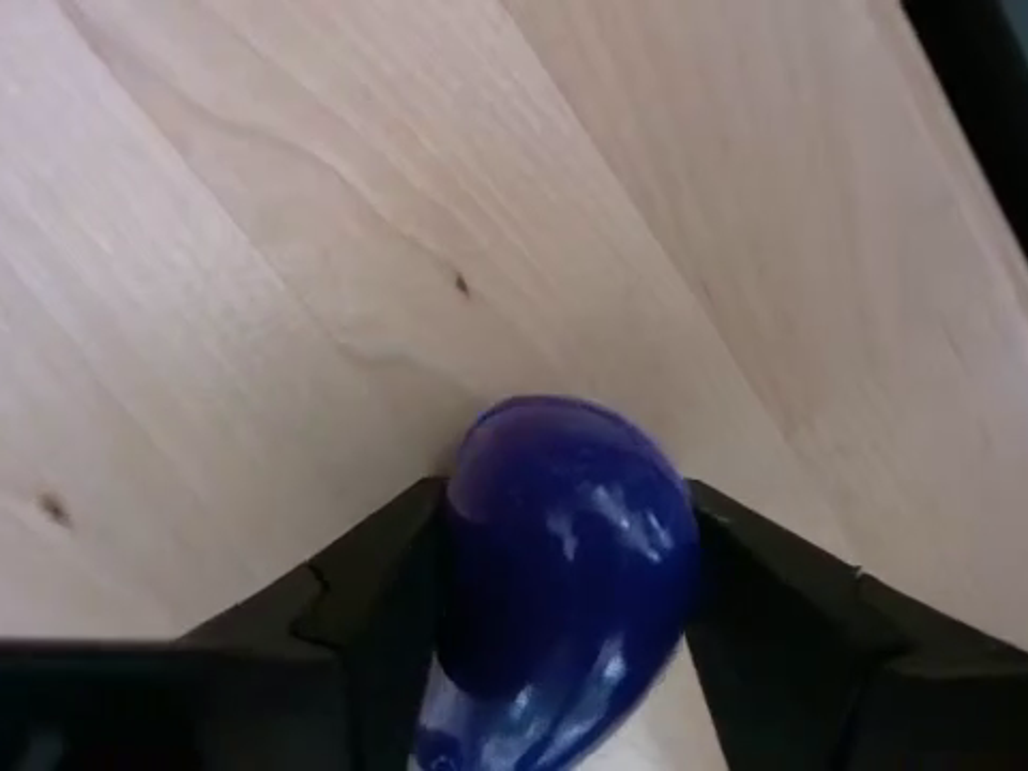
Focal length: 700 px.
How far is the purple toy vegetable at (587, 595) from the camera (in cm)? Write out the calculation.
Actual size ≈ 3.0 cm
Endpoints: (444, 577), (688, 608)
Size in pixels = sqrt((688 - 444)^2 + (608 - 577)^2) = 246 px
Depth = focal length * actual size / size in pixels = 700 * 3.0 / 246 = 8.5 cm
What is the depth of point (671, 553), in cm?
8.1
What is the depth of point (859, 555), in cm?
11.3
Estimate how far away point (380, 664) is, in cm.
7.1
